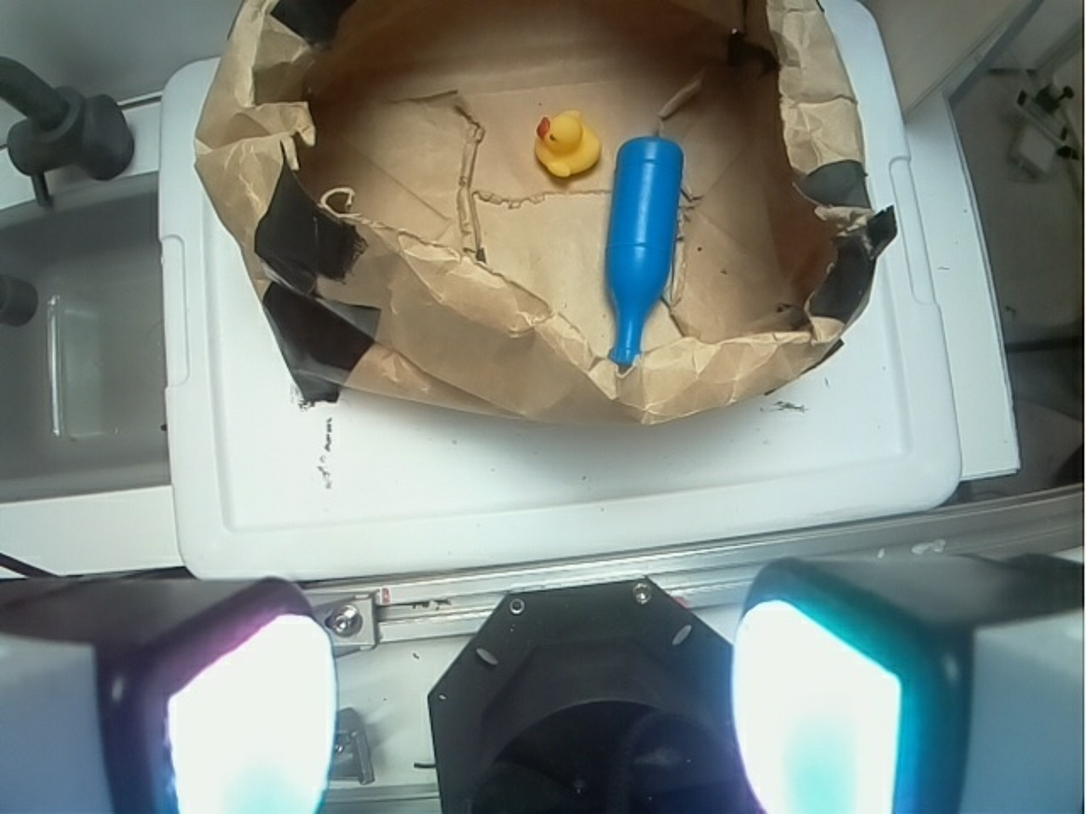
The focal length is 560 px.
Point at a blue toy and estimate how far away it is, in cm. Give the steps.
Position in the image: (642, 238)
Edge pixels: (605, 249), (675, 256)
Apparent size = sqrt((675 - 605)^2 + (256 - 249)^2) = 70 px
Physical size: about 3.4 cm
Depth = focal length * physical size / apparent size = 560 * 3.4 / 70 = 27.2 cm
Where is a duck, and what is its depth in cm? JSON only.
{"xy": [567, 144], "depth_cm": 28.0}
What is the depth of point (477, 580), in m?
0.287
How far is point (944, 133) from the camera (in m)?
0.294
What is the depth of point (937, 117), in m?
0.294
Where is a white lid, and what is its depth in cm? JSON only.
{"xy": [509, 490], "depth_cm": 28.9}
